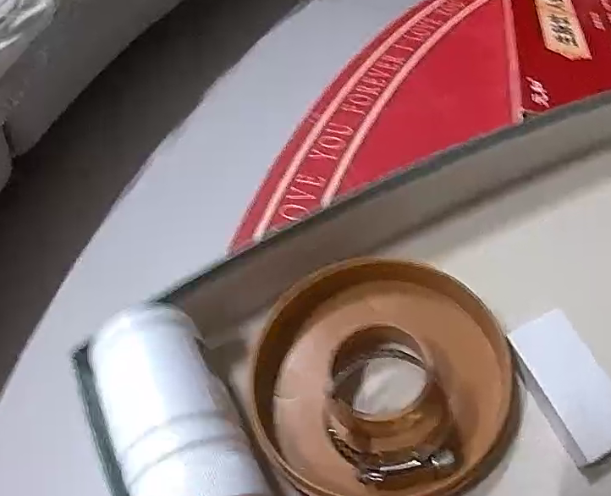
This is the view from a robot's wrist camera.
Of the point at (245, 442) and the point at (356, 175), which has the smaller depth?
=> the point at (245, 442)
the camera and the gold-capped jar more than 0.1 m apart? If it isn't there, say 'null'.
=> null
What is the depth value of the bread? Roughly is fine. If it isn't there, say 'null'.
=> null
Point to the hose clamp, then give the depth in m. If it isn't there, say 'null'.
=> (388, 384), 0.16 m
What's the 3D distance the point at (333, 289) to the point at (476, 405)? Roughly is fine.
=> 0.06 m
